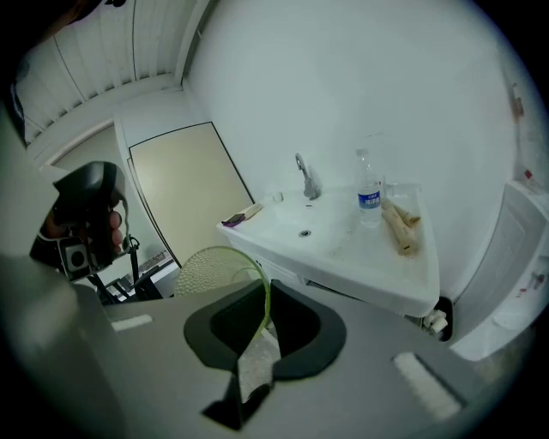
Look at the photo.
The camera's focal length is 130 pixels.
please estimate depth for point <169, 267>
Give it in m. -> roughly 1.527 m
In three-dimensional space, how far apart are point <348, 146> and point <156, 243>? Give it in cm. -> roughly 237.1 cm
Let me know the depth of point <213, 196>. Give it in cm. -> roughly 113.1 cm
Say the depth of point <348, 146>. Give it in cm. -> roughly 49.0 cm
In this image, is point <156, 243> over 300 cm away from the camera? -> no
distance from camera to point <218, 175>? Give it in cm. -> roughly 116.2 cm
